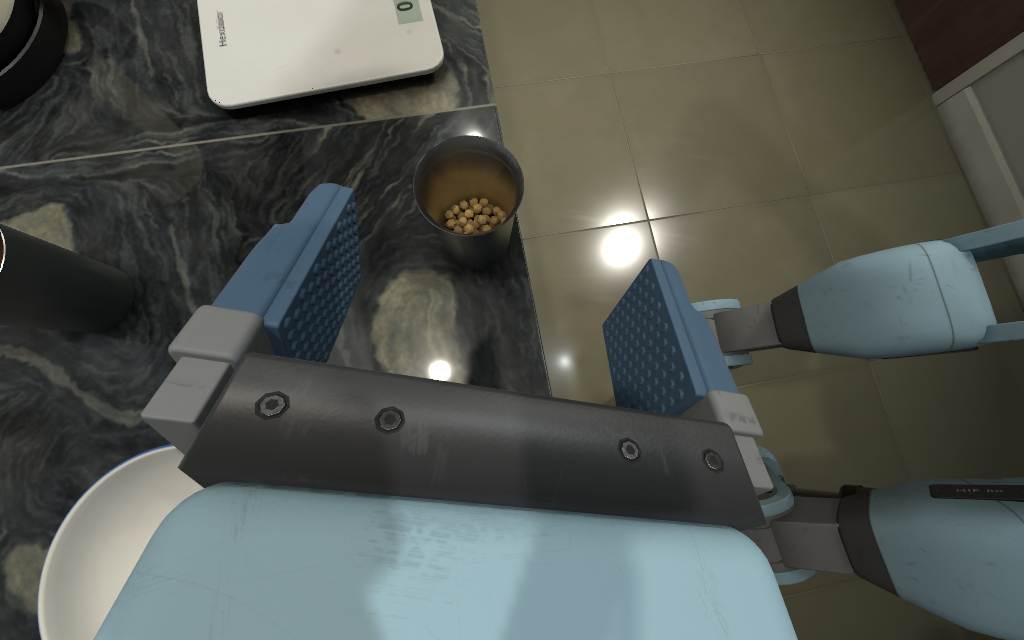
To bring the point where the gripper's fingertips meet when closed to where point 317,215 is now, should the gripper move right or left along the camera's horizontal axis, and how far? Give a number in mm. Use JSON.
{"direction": "left", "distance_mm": 46}

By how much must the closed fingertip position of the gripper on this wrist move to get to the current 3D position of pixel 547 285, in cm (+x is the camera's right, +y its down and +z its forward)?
(12.2, -9.6, 109.8)

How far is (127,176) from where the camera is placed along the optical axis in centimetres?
33.8

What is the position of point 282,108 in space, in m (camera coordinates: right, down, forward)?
(-0.222, -0.204, 0.357)

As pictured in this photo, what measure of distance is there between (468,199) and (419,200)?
0.08 metres

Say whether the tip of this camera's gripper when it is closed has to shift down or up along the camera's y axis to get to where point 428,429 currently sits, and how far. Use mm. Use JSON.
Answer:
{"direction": "down", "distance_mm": 36}

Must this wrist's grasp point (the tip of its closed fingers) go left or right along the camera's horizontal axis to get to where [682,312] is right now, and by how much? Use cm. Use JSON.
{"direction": "right", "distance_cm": 5.5}

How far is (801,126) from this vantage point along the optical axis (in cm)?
137.8

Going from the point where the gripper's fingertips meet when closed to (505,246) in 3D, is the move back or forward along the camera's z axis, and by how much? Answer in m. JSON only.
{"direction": "forward", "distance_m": 0.179}

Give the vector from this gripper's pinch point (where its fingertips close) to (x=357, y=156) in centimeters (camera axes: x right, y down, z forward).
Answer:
(-14.2, -13.7, 22.0)

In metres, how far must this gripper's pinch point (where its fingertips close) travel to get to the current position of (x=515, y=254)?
0.21

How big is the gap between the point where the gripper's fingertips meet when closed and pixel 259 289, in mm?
73

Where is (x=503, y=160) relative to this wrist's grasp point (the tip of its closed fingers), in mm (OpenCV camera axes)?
(-2, -94, 129)

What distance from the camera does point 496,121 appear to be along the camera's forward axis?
14.25 inches

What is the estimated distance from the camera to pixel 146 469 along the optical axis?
245 mm

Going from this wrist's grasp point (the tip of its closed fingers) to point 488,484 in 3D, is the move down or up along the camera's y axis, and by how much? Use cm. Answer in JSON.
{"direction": "down", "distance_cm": 4.4}

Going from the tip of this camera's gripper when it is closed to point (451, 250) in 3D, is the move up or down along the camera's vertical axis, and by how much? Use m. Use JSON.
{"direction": "up", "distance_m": 0.037}

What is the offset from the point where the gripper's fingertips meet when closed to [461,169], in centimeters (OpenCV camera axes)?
(-3.4, -9.6, 15.1)

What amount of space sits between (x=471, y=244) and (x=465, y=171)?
0.07 metres

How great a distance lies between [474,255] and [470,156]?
0.234 ft
